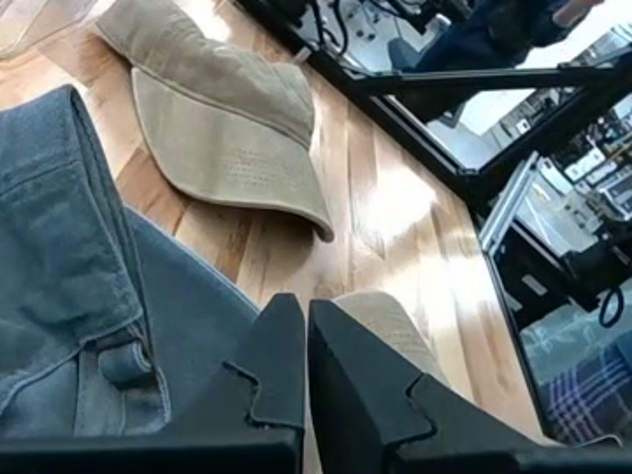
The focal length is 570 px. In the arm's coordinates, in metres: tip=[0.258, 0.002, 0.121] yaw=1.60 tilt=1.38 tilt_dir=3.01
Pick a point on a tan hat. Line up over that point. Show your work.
Tan hat: at (225, 102)
Spot straight below the gripper: below the image
Gap right in the image ≈ 0.016 m
Gap up in the image ≈ 0.319 m
Image right, in the arm's axes = (cos(yaw), sin(yaw)) = (cos(1.60), sin(1.60)) = (-0.029, 1.000)
Image up, in the arm's axes = (-sin(yaw), cos(yaw)) = (-1.000, -0.029)
Move = gap right × image right + gap up × image up = 0.016 × (-0.029, 1.000) + 0.319 × (-1.000, -0.029) = (-0.319, 0.007) m
Goal = tip + move = (0.258, 0.002) + (-0.319, 0.007) = (-0.061, 0.009) m
Length of the move = √((-0.319)² + 0.007²) = 0.319 m
Lined up to begin with (within 0.02 m)? 0.319 ≥ 0.02, so no
